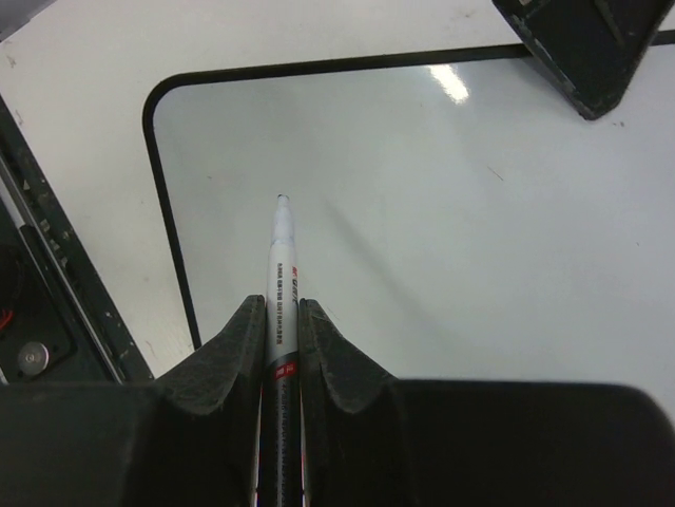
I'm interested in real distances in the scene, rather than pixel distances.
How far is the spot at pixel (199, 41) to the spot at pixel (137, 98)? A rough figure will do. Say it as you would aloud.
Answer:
three inches
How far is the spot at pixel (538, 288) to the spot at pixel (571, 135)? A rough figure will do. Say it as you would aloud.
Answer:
three inches
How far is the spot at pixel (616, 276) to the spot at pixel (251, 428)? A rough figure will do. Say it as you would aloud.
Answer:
nine inches
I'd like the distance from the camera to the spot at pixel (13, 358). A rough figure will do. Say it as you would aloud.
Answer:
fifteen inches
